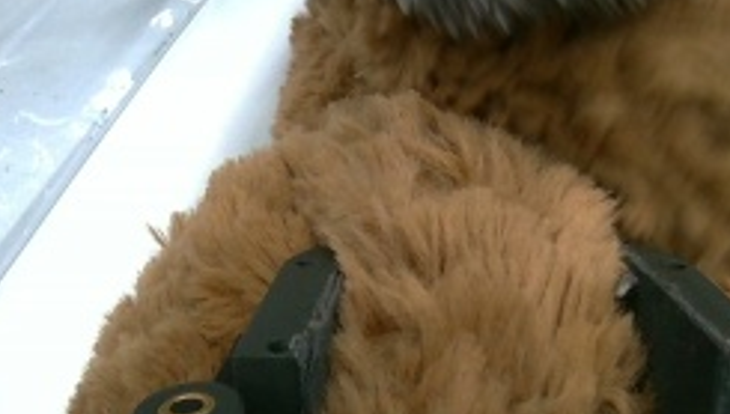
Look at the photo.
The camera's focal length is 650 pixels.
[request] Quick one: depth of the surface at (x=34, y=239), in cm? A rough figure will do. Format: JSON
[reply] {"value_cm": 23}
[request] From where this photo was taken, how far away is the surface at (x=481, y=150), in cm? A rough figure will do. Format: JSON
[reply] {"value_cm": 11}
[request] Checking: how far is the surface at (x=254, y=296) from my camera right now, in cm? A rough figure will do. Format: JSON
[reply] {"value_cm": 10}
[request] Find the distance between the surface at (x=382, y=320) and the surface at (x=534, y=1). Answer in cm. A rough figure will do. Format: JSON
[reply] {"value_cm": 7}
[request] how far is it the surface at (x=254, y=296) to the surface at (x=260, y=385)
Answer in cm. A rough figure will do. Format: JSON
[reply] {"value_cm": 3}
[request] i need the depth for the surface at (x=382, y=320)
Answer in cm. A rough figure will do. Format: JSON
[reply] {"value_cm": 9}
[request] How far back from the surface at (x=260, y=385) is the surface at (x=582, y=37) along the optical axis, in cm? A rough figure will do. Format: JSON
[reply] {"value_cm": 5}
